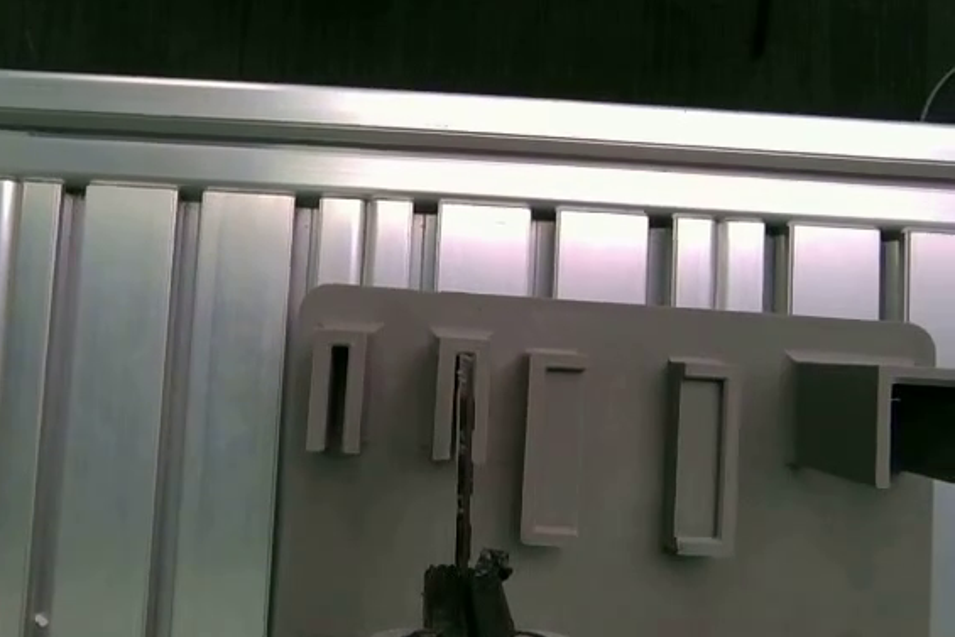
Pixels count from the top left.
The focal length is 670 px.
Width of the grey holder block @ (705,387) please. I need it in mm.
Around 20 mm
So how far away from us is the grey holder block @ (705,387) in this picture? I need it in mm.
Around 205 mm
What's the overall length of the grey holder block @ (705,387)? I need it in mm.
Around 58 mm
